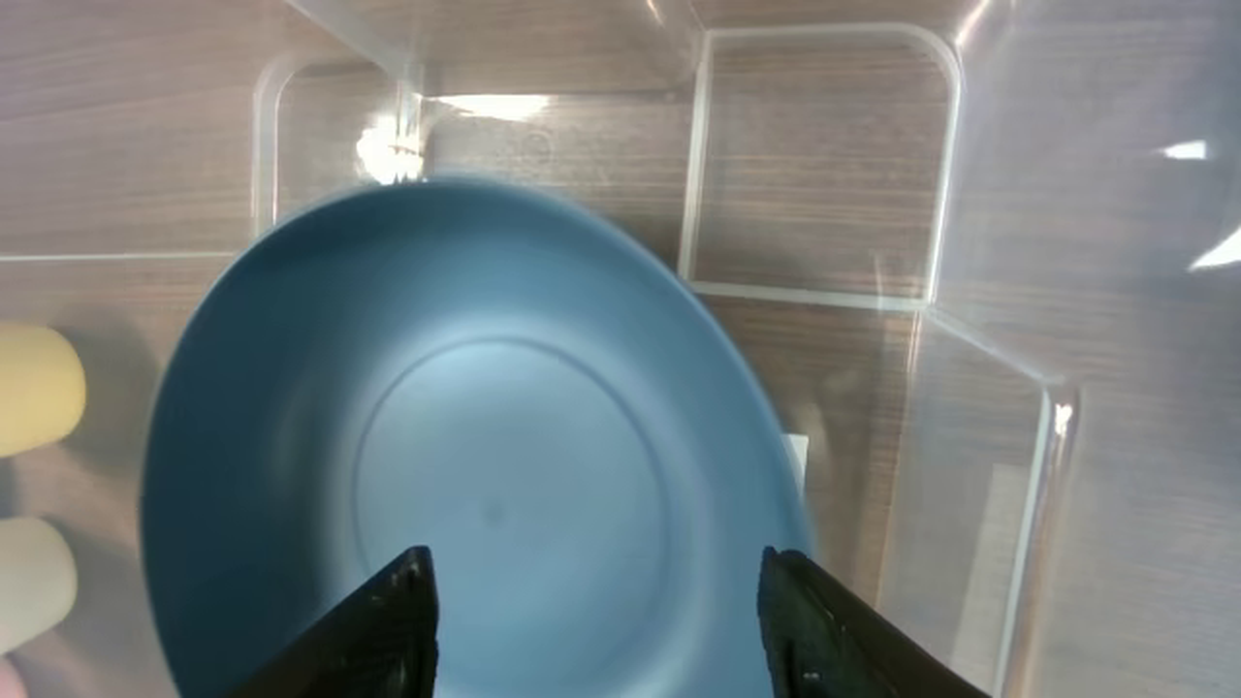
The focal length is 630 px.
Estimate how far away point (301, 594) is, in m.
0.221
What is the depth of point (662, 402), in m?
0.189
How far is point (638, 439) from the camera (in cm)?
19.7
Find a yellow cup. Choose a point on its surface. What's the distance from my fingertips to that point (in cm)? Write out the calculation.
Where the fingertips would meet: pixel (613, 578), depth ≈ 9.5 cm
Yellow cup: pixel (41, 367), depth ≈ 28.5 cm
Ahead = object depth - fingertip depth = 28.5 - 9.5 = 19.0 cm
Right of the fingertips ≈ -26.2 cm
Down from the fingertips ≈ -2.6 cm
Total distance = sqrt(ahead^2 + right^2 + down^2) = sqrt(19.0^2 + (-26.2)^2 + (-2.6)^2) = 32.5 cm
